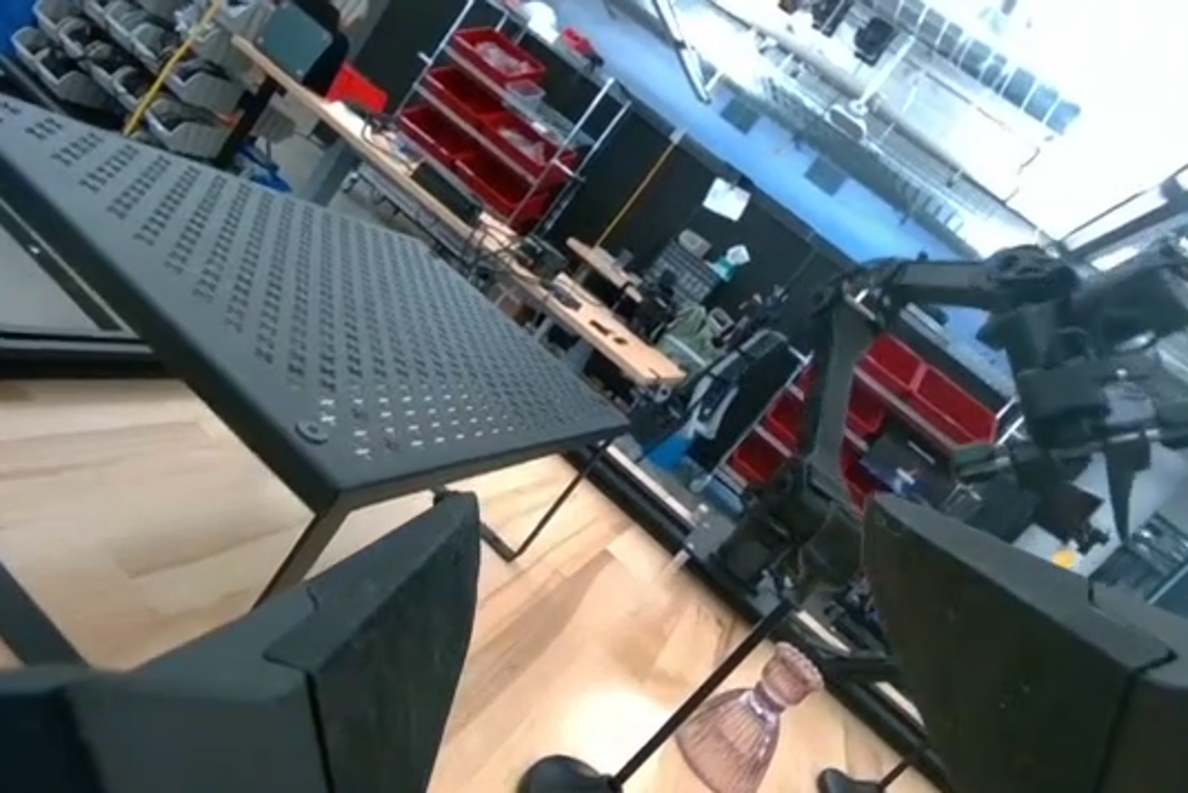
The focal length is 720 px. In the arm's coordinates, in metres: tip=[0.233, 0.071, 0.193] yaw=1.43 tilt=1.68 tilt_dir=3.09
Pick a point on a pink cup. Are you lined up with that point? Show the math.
Pink cup: at (753, 723)
Where the gripper would land if lowered vertically: below the image
Gap right in the image ≈ 0.222 m
Gap up in the image ≈ 0.310 m
Image right, in the arm's axes = (cos(yaw), sin(yaw)) = (cos(1.43), sin(1.43)) = (0.140, 0.990)
Image up, in the arm's axes = (-sin(yaw), cos(yaw)) = (-0.990, 0.140)
Move = gap right × image right + gap up × image up = 0.222 × (0.140, 0.990) + 0.310 × (-0.990, 0.140) = (-0.276, 0.263) m
New position = tip + move = (0.233, 0.071) + (-0.276, 0.263) = (-0.043, 0.334) m
Length of the move = √((-0.276)² + 0.263²) = 0.381 m
Lined up (within 0.02 m)? 0.381 ≥ 0.02, so no
